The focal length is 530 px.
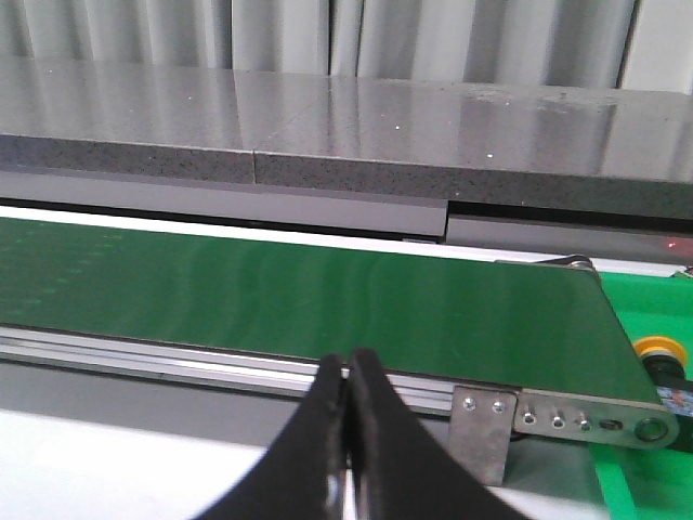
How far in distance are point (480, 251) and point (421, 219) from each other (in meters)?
0.074

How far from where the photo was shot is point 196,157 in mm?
606

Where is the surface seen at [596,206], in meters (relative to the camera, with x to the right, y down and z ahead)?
(0.260, -0.042, 0.552)

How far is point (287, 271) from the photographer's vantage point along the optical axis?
399 mm

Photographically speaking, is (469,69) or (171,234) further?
(469,69)

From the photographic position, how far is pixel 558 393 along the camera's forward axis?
285 mm

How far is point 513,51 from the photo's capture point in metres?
1.143

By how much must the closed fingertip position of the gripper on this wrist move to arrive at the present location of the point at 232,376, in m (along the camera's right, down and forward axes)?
(-0.068, 0.044, 0.199)

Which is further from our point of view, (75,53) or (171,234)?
(75,53)

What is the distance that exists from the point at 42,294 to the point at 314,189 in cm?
30.8

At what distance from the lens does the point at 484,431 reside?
0.985 feet

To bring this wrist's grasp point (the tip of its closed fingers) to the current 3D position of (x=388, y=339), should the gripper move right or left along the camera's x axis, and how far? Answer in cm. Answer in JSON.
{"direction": "right", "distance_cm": 2.5}

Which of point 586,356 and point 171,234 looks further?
point 171,234

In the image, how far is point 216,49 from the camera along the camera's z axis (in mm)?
1200

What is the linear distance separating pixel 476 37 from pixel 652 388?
3.227 feet

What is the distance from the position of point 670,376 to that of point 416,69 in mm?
976

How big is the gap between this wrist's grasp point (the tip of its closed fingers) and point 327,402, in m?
0.028

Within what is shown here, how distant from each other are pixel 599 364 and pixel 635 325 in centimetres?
19.1

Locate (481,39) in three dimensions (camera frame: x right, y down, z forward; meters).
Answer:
(0.291, -0.437, 1.130)

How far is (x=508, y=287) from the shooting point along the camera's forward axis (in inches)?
15.20

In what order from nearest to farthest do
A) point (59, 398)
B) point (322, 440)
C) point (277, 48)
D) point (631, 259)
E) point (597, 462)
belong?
point (322, 440) < point (597, 462) < point (59, 398) < point (631, 259) < point (277, 48)

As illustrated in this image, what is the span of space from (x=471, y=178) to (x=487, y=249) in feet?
0.302

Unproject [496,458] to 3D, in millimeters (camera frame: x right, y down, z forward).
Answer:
(88, 121, 307)

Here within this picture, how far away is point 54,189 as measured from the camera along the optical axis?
2.213ft

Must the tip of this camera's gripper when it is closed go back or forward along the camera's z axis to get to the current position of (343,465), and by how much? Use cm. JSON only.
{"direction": "back", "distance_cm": 4.0}

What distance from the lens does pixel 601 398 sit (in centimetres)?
28.2

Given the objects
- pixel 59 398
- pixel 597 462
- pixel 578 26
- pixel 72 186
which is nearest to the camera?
pixel 597 462
